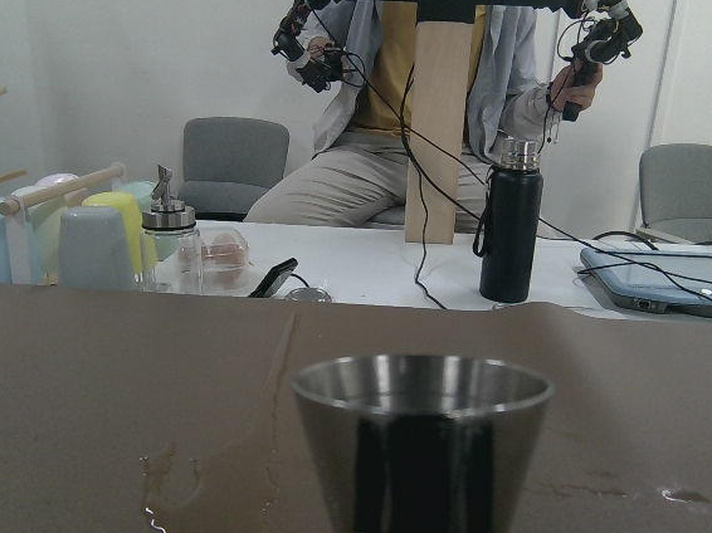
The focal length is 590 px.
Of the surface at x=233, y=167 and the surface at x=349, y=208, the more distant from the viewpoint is the surface at x=233, y=167.
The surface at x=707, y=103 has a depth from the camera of 7.6 feet.
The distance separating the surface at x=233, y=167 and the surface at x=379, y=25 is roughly 3.3 feet.
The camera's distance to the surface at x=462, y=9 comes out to 3.3 feet.
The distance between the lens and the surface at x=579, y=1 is 3.4 feet.
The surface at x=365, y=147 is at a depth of 4.9 feet.
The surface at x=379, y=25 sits 4.7 feet from the camera.
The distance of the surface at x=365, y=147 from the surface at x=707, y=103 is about 5.4 feet.
